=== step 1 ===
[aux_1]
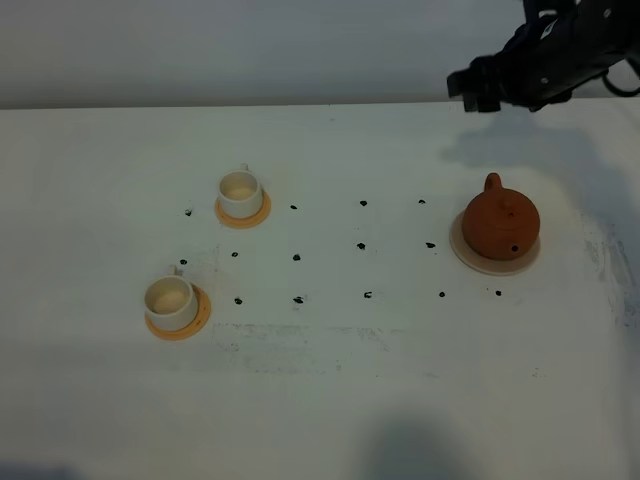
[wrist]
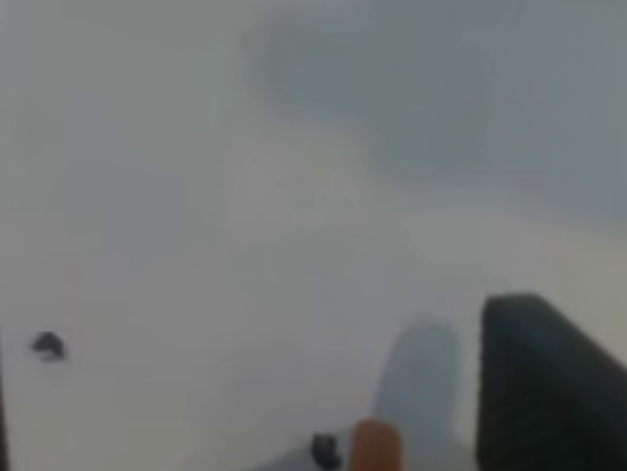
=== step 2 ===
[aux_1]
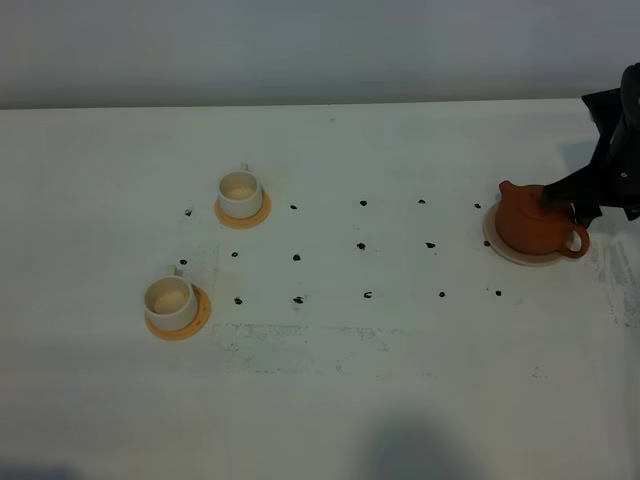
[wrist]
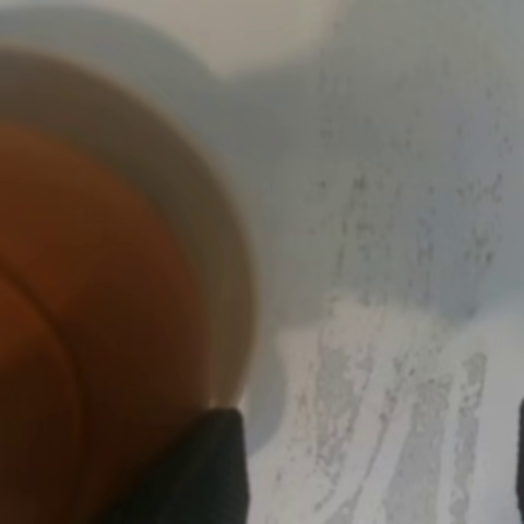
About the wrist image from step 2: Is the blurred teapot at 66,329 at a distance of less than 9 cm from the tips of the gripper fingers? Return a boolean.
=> True
